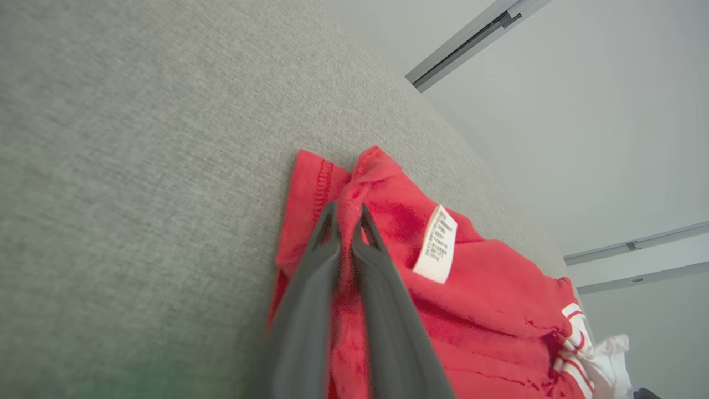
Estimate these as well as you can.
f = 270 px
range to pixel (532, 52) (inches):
22.0
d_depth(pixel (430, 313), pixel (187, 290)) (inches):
2.1
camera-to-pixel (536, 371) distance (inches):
8.1
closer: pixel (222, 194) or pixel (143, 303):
pixel (143, 303)
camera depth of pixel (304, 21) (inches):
8.0
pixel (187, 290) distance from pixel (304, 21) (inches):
7.9
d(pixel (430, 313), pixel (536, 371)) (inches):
5.7
